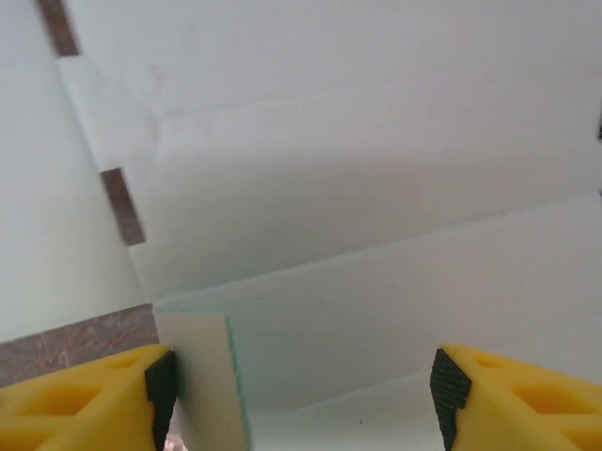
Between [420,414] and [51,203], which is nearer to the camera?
[420,414]

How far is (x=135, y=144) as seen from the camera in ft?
0.513

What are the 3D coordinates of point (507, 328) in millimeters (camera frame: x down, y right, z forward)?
(37, 71, 128)

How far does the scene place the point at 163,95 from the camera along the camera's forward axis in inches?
6.18

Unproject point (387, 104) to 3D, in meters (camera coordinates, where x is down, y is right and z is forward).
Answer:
(-0.046, 0.032, 0.143)

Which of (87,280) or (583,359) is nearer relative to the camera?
(583,359)

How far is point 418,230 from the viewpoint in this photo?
136 mm

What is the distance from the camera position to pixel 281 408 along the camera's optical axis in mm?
136

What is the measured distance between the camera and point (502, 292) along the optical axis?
0.130m

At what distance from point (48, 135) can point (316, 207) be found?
0.412 ft

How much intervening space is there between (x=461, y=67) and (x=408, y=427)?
5.32 inches

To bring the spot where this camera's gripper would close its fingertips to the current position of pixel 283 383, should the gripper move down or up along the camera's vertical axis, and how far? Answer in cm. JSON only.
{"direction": "down", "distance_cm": 2.5}

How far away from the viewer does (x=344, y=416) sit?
13.3cm

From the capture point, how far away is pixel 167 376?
3.37 inches

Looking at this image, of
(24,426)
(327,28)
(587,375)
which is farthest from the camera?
(327,28)

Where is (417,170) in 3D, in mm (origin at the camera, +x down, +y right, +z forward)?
(-20, 42, 138)

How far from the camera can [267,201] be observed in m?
0.145

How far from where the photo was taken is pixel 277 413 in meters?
0.136

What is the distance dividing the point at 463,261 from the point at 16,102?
0.205 meters

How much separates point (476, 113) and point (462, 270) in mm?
59

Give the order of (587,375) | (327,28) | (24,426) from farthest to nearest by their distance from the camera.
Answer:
(327,28), (587,375), (24,426)

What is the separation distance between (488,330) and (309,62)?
0.402ft

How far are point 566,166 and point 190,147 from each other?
144 mm

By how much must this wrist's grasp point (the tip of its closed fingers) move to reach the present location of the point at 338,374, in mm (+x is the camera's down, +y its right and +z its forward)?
(21, 12, 41)

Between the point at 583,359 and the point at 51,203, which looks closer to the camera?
the point at 583,359

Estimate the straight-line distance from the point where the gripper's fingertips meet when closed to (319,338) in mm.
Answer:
45

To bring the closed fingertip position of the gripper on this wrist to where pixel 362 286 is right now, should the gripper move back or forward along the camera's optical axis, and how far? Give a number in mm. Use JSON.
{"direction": "forward", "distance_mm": 44}
